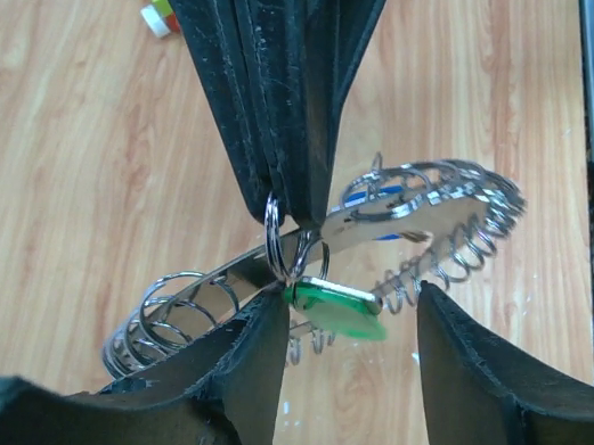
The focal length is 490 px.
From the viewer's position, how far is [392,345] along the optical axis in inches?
13.64

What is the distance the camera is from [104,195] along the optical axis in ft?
1.430

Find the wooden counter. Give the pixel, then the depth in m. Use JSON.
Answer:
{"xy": [35, 162], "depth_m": 0.461}

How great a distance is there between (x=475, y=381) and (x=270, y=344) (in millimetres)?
54

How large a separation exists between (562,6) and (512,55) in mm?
66

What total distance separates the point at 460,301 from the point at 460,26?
23.8cm

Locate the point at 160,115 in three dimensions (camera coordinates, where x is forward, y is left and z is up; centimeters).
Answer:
(44.9, 11.7, 9.3)

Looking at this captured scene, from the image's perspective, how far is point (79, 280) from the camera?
416mm

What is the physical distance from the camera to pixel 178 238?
0.409m

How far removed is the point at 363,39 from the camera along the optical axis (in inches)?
4.48

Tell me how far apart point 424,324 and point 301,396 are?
241mm

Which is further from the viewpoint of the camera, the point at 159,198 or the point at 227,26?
the point at 159,198

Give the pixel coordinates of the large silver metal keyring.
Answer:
[413,209]

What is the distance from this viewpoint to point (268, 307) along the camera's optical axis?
4.69 inches

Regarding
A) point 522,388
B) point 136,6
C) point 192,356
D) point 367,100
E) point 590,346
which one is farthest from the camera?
point 136,6

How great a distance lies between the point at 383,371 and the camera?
13.48 inches

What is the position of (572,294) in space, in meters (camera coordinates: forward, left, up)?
(0.329, -0.197, -0.051)

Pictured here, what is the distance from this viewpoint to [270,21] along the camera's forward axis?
80 mm

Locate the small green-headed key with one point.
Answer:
(335,307)

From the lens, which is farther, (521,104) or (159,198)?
(159,198)
